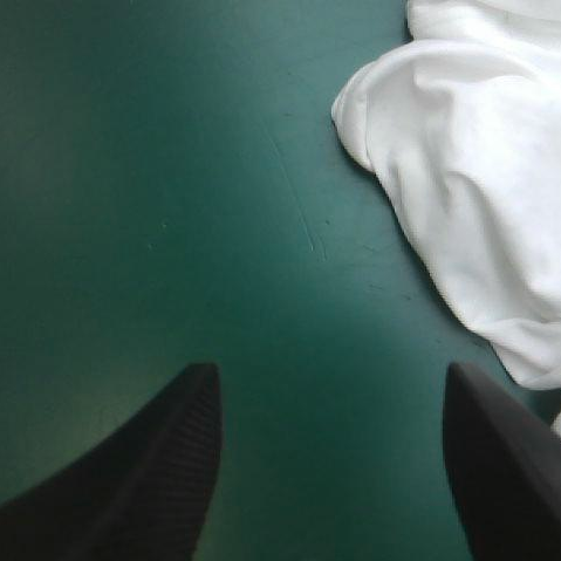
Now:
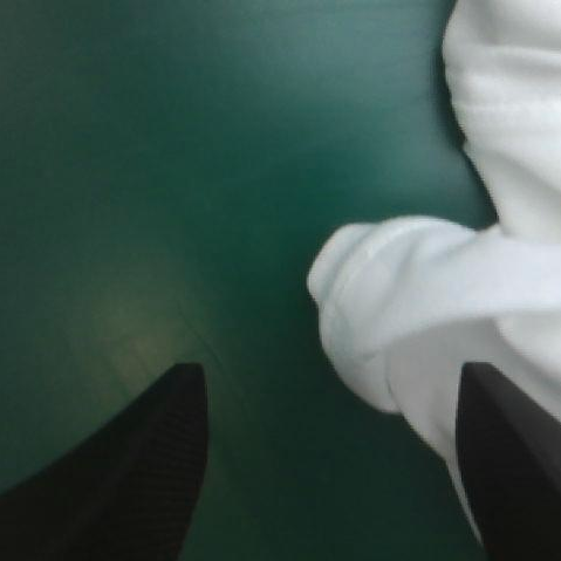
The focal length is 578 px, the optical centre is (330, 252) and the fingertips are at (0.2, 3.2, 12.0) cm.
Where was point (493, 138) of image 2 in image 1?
[424, 29]
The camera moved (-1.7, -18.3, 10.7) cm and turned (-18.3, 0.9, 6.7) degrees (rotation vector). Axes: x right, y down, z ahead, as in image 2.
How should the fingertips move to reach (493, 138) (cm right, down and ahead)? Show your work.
Match in image 1: (424, 29)
Lens distortion: small
Without the rotation = (424, 29) rotated by (18.3, -0.9, -6.7) degrees = (389, -233)
Disparity in y = -233 - 138 = -371 px
Pixels from centre = -233 - 252 = -485 px
Depth = (focal length * move down - pixels from centre * move ahead) / disparity = (578 * (-18.3) - (-485) * 10.7) / (-371) = (-10577.4 - (-5189.5)) / (-371) = -5387.9 / (-371) = 14.5 cm
Right of the camera = (x - centre x) * depth / focal length = (493 - 330) * 14.5 / 578 = 4.1 cm
Down from the camera = (y - centre y) * depth / focal length = (138 - 252) * 14.5 / 578 = -2.9 cm
From the fingertips = (right, down, depth) - fingertips = (4.1, -2.9, 14.5) - (0.2, 3.2, 12.0) = (3.9, -6.1, 2.5) cm
Between the fingers? no
